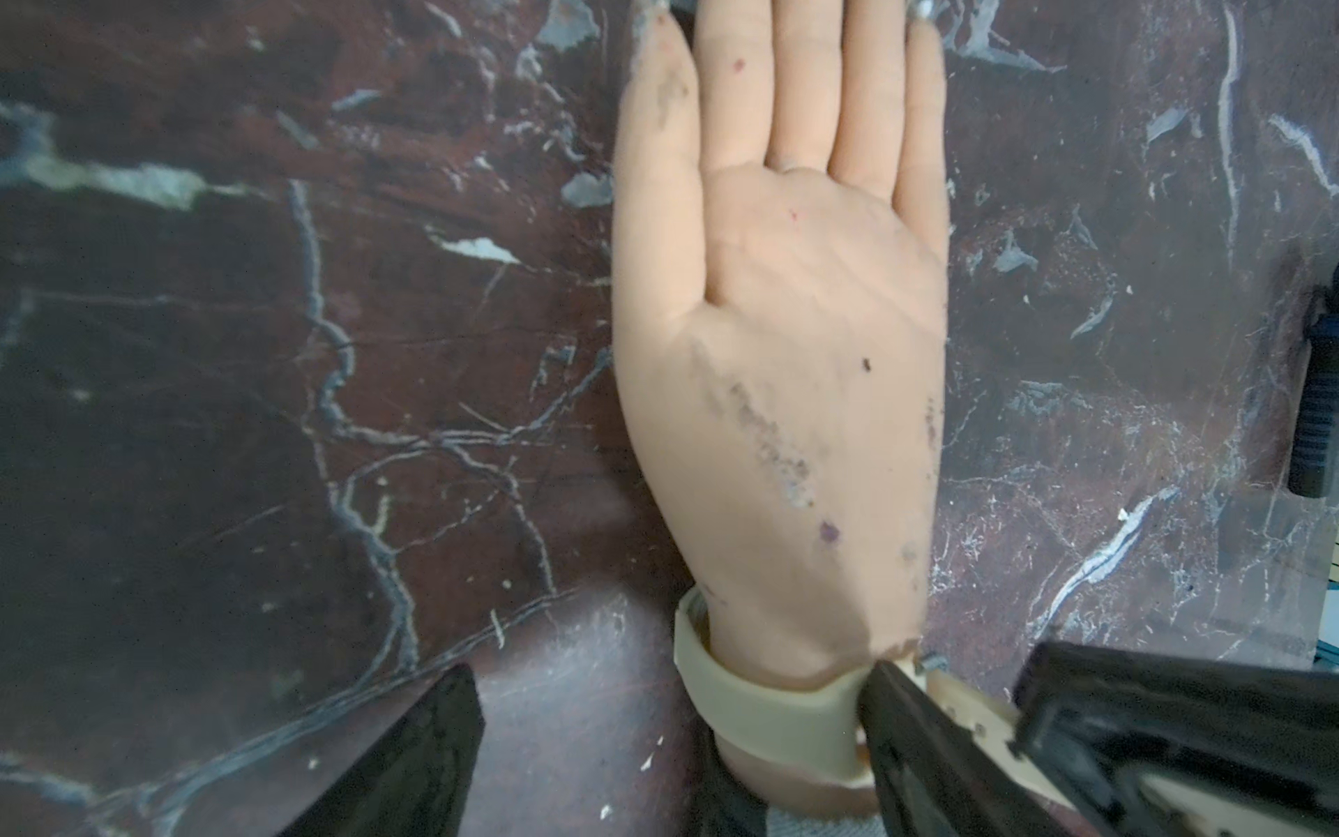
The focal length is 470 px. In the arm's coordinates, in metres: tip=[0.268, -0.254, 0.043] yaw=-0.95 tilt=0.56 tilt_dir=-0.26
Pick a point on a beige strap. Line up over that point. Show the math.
Beige strap: at (767, 717)
Going straight down, the gripper lands at: (618, 612)
Error right in the picture ≈ 0.018 m
Error up in the picture ≈ -0.006 m
Picture right, in the arm's axes = (cos(yaw), sin(yaw)) = (cos(-0.95), sin(-0.95)) = (0.582, -0.813)
Picture up, in the arm's axes = (-sin(yaw), cos(yaw)) = (0.813, 0.582)
Move = error right × picture right + error up × picture up = 0.018 × (0.582, -0.813) + (-0.006) × (0.813, 0.582) = (0.006, -0.018) m
Target = tip + move = (0.268, -0.254) + (0.006, -0.018) = (0.274, -0.272) m
Length of the move = √(0.006² + (-0.018)²) = 0.019 m
Lined up to begin with (within 0.02 m)? 0.019 < 0.02, so yes
